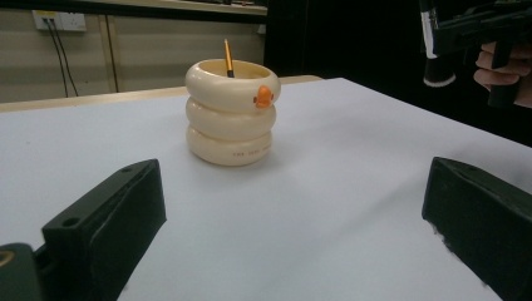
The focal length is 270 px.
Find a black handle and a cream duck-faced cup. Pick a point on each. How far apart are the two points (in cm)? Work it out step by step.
Black handle: at (503, 93), depth ≈ 30.2 cm
Cream duck-faced cup: at (231, 114), depth ≈ 27.3 cm
Difference in the image plane ≈ 30.2 cm
Depth difference = 30.2 − 27.3 = 2.9 cm
Distance = √(difference in the image plane² + depth difference²) = √(30.2² + 2.9²) = 30.3 cm
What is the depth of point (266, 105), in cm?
27.4
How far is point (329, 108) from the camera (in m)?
0.514
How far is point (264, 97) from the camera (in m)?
0.265
